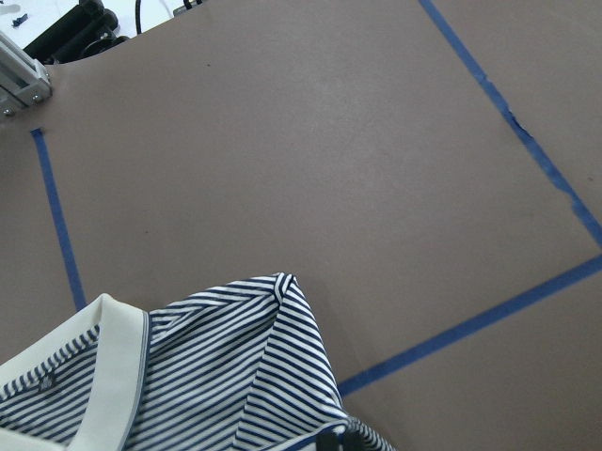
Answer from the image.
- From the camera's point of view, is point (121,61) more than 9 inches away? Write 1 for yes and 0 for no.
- 1
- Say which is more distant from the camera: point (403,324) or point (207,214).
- point (207,214)
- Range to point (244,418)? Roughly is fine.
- 12 inches
